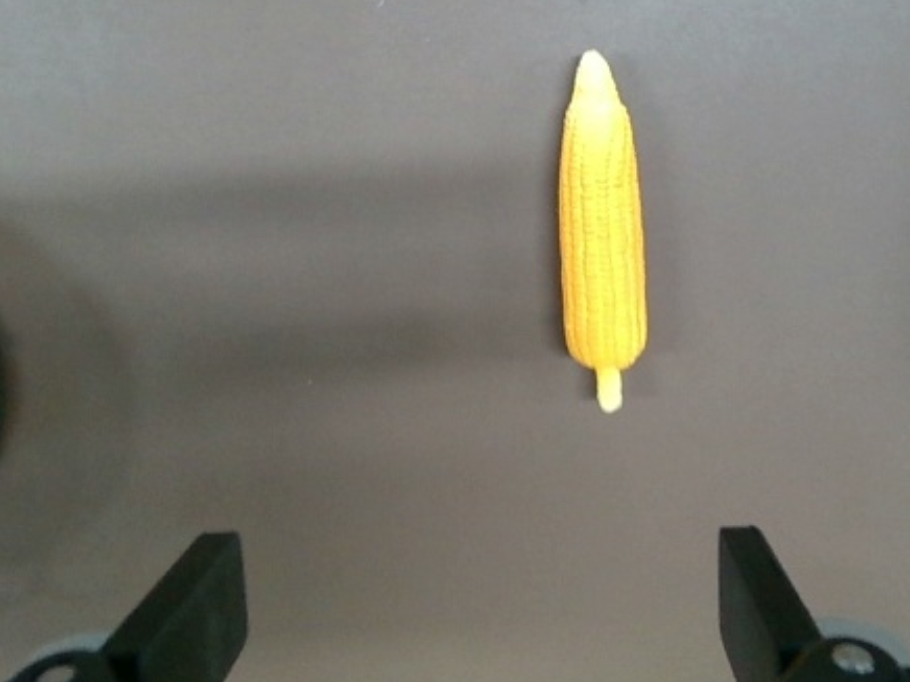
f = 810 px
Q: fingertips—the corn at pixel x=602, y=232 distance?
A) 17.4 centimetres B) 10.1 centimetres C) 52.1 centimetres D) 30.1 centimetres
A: D
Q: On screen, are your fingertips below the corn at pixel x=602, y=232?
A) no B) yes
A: B
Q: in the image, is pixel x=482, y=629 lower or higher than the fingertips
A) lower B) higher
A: A
